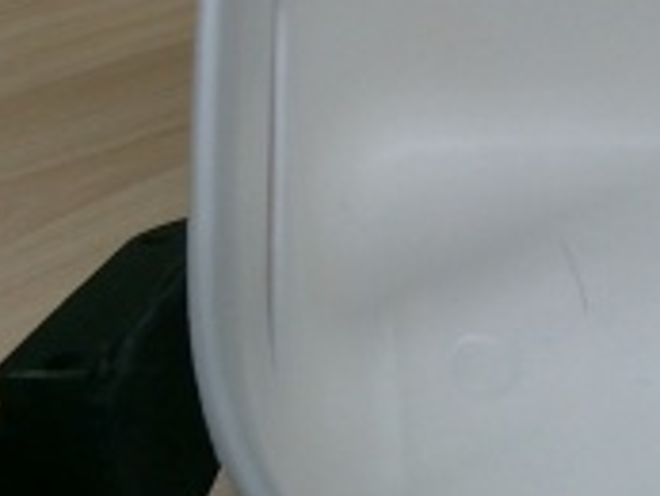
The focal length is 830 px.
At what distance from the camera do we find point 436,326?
0.735ft

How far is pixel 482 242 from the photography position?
235mm

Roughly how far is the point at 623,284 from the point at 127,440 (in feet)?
0.593

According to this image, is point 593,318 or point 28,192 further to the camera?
point 28,192

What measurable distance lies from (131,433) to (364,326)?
147 mm

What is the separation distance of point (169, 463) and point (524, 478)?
0.454ft

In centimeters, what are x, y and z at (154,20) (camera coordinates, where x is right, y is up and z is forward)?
(-5.5, 7.4, 28.9)

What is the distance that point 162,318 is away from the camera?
0.086 meters

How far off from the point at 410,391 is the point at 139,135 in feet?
0.377

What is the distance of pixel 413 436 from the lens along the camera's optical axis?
0.689ft

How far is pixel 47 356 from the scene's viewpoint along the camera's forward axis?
3.05 inches

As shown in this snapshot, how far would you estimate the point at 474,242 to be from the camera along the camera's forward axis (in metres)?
0.235

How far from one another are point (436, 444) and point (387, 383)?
0.81 inches

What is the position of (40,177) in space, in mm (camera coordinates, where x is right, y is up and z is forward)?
(-81, 20, 256)

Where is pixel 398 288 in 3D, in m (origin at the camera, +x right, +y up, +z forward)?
(0.019, -0.011, 0.229)

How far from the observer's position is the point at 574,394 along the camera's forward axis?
0.213 m

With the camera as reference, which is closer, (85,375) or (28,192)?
(85,375)

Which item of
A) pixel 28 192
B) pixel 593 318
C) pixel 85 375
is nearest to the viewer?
pixel 85 375

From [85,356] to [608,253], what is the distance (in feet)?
0.609

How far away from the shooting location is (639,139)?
0.249 meters

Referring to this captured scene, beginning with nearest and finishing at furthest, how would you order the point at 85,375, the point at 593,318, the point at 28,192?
the point at 85,375, the point at 593,318, the point at 28,192

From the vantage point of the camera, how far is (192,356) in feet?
0.300
